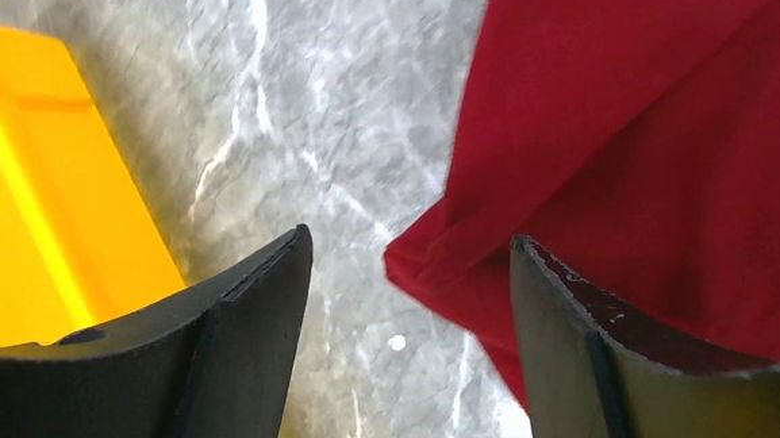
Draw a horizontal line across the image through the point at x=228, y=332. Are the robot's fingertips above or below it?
In the image, the robot's fingertips are above the point at x=228, y=332.

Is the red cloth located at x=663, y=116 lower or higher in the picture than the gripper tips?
In the picture, the red cloth located at x=663, y=116 appears higher than the gripper tips.

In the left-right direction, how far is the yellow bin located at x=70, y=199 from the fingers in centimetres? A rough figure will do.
15cm to the left, roughly.

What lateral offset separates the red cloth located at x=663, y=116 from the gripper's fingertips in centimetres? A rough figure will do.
For the red cloth: 8cm to the right.

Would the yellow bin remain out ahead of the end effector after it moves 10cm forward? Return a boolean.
False

